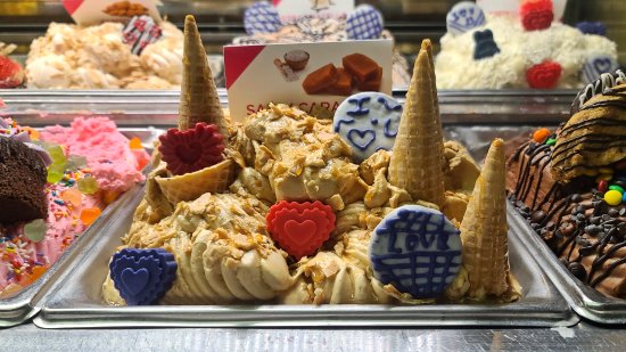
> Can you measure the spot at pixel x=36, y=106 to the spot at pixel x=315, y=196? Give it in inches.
14 in
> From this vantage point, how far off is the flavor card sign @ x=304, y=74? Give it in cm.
66 cm
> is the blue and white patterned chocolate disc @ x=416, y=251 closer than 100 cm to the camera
Yes
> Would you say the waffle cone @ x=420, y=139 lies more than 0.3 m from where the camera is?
Yes
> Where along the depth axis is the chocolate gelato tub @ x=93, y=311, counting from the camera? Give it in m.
0.53 m
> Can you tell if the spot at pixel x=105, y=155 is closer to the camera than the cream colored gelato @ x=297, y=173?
No
